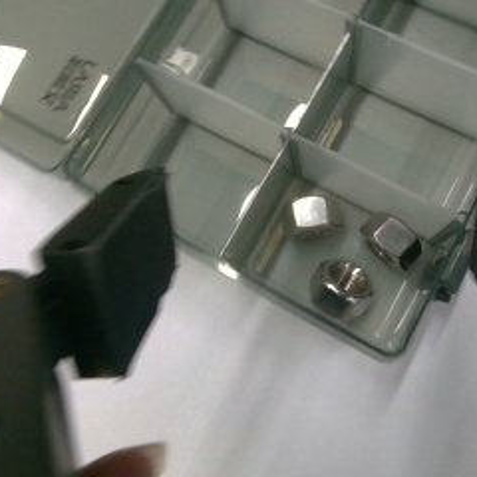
1. the hex nut at 317,213 how wide
[mm] Roughly is fine.
20 millimetres
2. How far away does the hex nut at 317,213 sit from the point where this was shot? [mm] Roughly is fine.
172 millimetres
